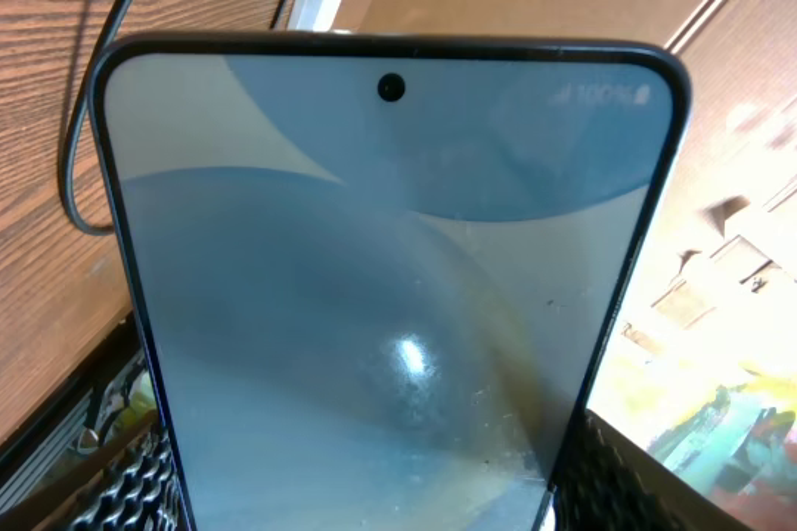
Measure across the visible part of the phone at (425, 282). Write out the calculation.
Actual size ≈ 7.3 cm
Endpoints: (129, 282), (625, 282)
Size in the image = 625 - 129 = 496 px
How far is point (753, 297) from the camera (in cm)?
90.3
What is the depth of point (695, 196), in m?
0.825
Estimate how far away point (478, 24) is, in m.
0.759
